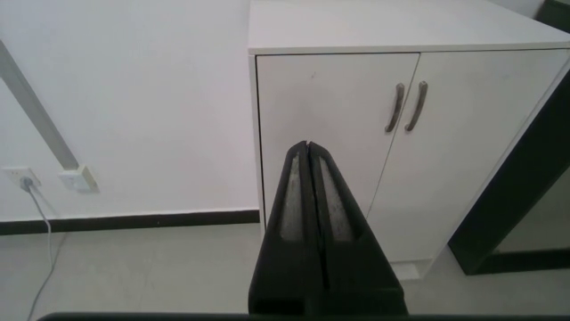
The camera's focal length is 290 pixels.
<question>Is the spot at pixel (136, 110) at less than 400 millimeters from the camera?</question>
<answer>no</answer>
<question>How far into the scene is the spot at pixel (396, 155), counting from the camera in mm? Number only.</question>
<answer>566</answer>
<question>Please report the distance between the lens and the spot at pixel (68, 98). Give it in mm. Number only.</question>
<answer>726</answer>
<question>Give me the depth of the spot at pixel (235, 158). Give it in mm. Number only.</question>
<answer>893</answer>
